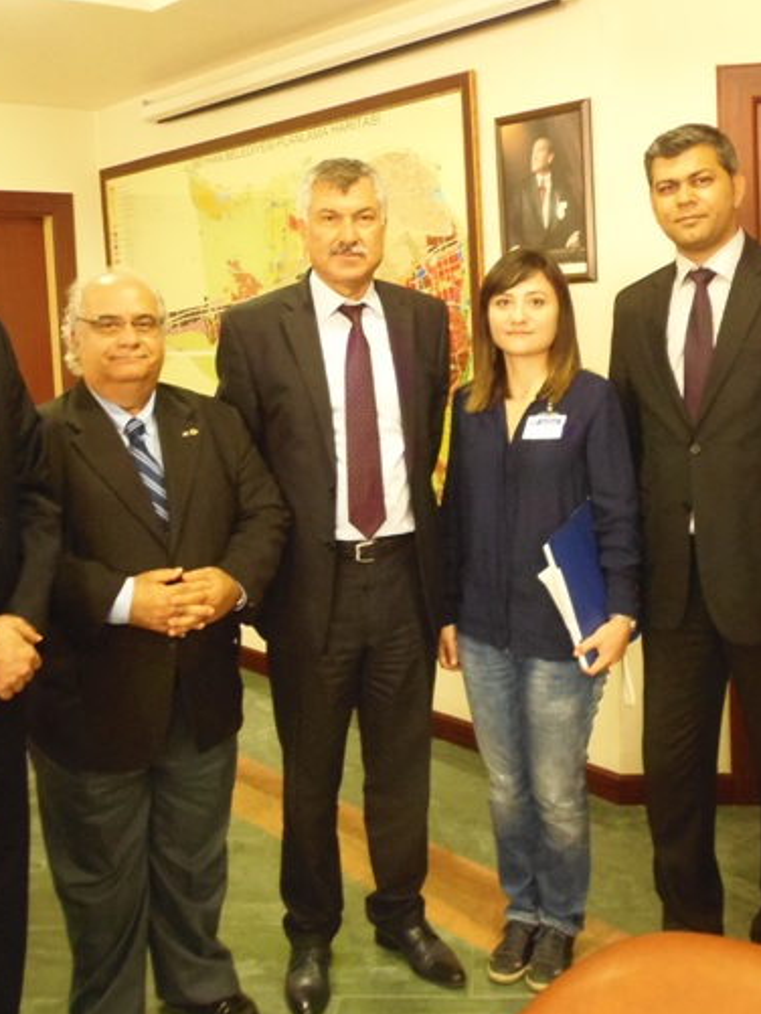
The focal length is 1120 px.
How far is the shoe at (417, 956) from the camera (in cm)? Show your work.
Edge pixels: (381, 924), (464, 989)
Real size across the view ≈ 23.6 cm
Size in the image = sqrt((464 - 381)^2 + (989 - 924)^2) = 105 px
Depth = focal length * real size / size in the image = 1120 * 23.6 / 105 = 251.7 cm
